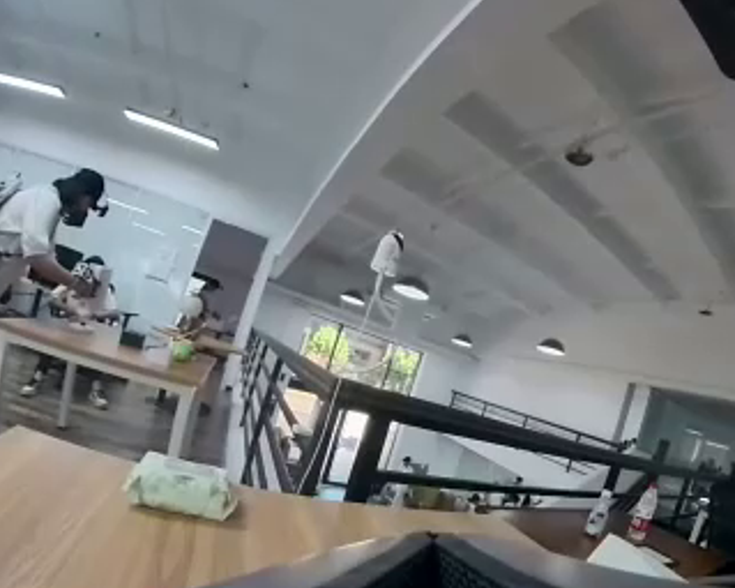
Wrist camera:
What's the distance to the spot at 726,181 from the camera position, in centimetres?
~214.5 centimetres

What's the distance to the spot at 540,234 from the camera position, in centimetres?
~439.3 centimetres

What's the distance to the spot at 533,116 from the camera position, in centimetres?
~287.4 centimetres

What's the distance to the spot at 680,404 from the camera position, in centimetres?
~399.7 centimetres

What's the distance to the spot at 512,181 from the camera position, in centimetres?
~367.9 centimetres

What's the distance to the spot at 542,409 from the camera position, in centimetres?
~499.4 centimetres

